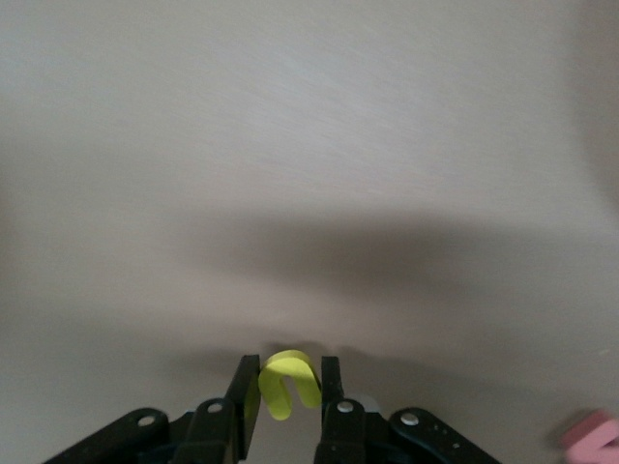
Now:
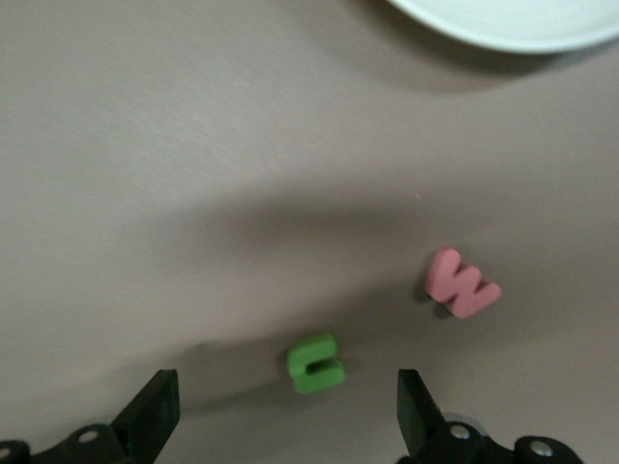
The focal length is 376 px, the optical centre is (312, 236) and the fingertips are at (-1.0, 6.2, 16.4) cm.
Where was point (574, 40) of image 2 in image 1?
out of view
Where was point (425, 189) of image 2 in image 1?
[614, 351]
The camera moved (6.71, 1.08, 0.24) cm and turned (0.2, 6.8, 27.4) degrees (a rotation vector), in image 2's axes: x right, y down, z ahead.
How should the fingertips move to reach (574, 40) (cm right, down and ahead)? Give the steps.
In image 1: out of view, so can't triangulate
Depth ~ 14.9 cm
Right of the camera ~ 10.5 cm
Down from the camera ~ -7.9 cm
From the fingertips = (right, down, depth) - fingertips = (10.5, -7.9, 14.9) - (-1.0, 6.2, 16.4) = (11.5, -14.1, -1.5) cm
Would the fingertips close on that exact spot? no
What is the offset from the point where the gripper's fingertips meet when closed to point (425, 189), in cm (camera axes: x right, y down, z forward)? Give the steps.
In image 1: (614, 351)
Lens distortion: small
With the camera's turn undone = (614, 351) rotated by (-0.2, -6.8, -27.4) degrees = (565, 213)
Disparity in x = 565 - 425 = 140 px
Pixels from centre = 565 - 312 = 253 px
Depth = (focal length * move right - pixels from centre * move ahead) / disparity = (376 * 6.71 - 253 * 0.24) / 140 = (2522.96 - 60.72) / 140 = 2462.24 / 140 = 17.6 cm
Right of the camera = (x - centre x) * depth / focal length = (425 - 312) * 17.6 / 376 = 5.3 cm
Down from the camera = (y - centre y) * depth / focal length = (189 - 236) * 17.6 / 376 = -2.2 cm
From the fingertips = (right, down, depth) - fingertips = (5.3, -2.2, 17.6) - (-1.0, 6.2, 16.4) = (6.3, -8.4, 1.2) cm
Would the fingertips close on that exact spot? no
